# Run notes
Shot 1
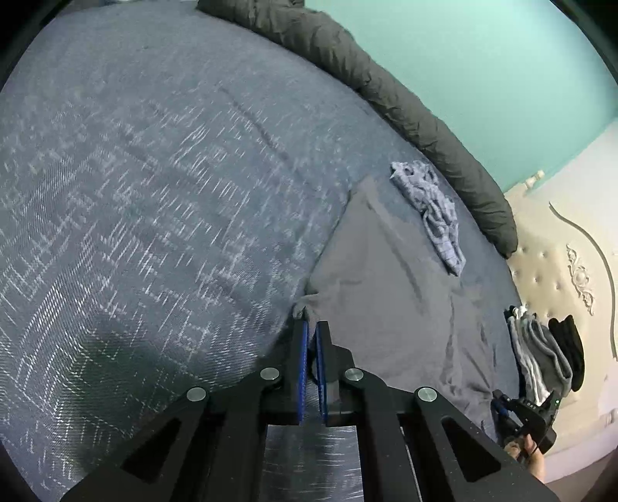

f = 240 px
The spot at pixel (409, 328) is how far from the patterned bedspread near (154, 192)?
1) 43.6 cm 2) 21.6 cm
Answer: 2
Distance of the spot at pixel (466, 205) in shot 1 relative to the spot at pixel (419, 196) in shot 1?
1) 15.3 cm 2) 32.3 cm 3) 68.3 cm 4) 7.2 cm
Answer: 3
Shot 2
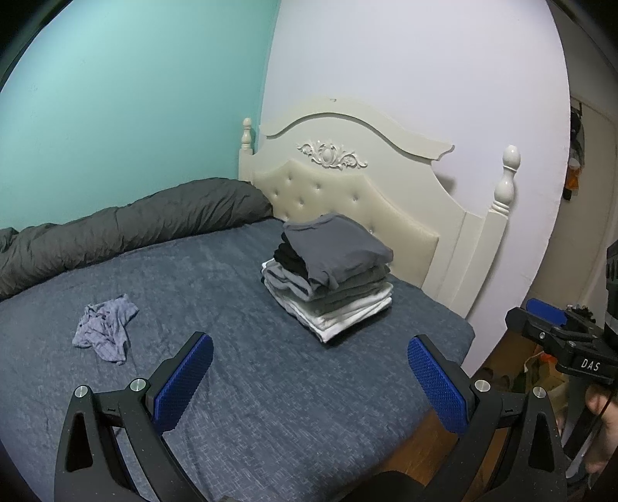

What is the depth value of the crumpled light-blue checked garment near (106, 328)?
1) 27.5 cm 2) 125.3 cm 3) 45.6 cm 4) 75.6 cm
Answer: 3
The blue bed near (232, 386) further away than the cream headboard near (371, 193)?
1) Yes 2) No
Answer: 2
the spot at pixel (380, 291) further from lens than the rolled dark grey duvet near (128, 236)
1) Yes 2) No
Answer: 2
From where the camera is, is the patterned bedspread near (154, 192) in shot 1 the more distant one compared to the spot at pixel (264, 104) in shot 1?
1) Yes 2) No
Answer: 2
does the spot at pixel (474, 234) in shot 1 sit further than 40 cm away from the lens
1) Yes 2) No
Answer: 1
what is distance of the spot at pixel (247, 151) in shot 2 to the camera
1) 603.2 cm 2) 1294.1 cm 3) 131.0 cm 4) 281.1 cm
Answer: 3
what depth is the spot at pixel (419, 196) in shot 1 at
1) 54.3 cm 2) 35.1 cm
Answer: 2
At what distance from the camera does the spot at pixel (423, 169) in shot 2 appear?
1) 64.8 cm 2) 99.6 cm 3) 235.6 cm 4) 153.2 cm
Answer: 1
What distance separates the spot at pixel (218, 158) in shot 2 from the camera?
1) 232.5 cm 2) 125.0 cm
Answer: 2
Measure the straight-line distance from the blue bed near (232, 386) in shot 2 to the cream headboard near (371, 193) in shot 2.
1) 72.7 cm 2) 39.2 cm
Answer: 1
